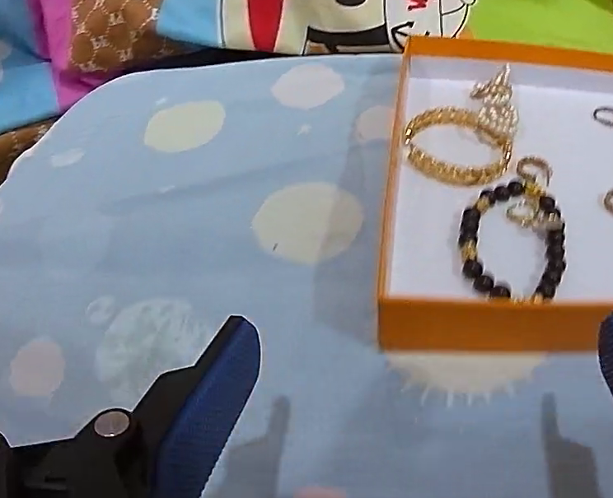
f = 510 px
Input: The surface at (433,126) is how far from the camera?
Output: 26.9 cm.
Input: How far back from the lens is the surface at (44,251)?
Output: 23.7 cm.
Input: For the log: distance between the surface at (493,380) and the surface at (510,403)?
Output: 1.1 cm.
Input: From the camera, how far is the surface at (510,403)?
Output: 15.9 cm.
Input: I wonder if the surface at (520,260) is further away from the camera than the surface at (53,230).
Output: No.
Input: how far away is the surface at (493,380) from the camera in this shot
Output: 16.6 cm.
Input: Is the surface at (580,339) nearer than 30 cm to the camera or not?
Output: Yes.
